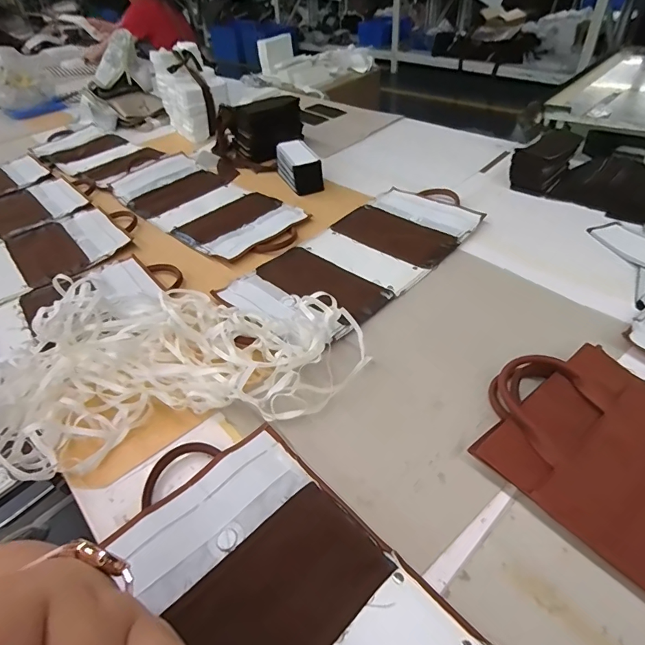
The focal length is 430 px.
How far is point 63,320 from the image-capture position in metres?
0.626

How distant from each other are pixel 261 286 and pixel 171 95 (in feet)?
3.066

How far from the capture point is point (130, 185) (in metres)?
1.095

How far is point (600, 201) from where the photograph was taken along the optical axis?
2.938ft

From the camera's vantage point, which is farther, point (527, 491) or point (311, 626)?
point (527, 491)

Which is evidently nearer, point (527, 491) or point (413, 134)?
point (527, 491)

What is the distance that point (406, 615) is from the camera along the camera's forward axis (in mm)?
391

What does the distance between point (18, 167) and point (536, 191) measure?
141.0 cm

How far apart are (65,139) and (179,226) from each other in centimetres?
81.8

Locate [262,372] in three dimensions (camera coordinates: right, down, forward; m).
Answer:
(-0.086, 0.070, 0.602)

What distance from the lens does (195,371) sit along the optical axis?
0.567 m

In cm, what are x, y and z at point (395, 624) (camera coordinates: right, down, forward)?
(6.5, 27.0, 38.6)

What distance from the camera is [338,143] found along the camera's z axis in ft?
4.028

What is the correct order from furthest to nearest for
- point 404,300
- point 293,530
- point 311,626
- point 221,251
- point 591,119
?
point 591,119
point 221,251
point 404,300
point 293,530
point 311,626

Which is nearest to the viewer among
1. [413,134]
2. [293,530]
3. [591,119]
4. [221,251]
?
[293,530]

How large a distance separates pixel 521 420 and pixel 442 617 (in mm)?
226

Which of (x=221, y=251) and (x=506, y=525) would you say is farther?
(x=221, y=251)

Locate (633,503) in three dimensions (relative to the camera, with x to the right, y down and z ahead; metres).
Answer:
(0.311, 0.180, 0.440)

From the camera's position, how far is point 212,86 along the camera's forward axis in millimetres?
1271

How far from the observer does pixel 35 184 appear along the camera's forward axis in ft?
3.830

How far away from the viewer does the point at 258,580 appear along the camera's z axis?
409 millimetres

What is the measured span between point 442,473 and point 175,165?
103.0 cm

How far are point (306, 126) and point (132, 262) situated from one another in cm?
73.8
